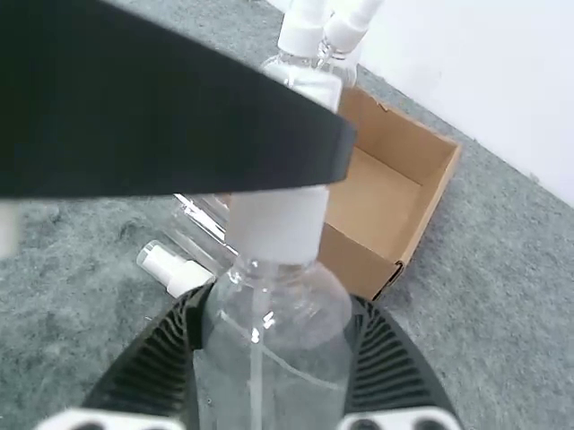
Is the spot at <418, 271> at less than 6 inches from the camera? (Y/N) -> N
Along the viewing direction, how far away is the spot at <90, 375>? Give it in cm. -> 19.7
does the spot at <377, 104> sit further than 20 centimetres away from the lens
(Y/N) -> Y
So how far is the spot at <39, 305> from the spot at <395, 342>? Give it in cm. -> 19.5
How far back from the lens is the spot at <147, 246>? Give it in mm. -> 251
